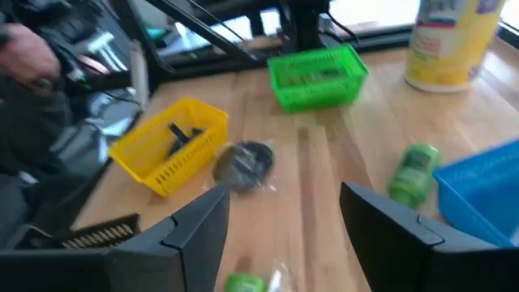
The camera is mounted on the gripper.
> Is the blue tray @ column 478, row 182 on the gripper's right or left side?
Looks like right.
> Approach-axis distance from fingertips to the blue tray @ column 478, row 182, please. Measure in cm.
15.0 centimetres or so.
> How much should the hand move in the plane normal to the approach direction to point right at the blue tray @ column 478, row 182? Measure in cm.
Go 21.6 centimetres right and 7.8 centimetres down.
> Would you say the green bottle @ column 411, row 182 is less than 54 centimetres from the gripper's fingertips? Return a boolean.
true
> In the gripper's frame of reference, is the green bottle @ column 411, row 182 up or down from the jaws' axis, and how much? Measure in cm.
Move the gripper 8.2 centimetres down.
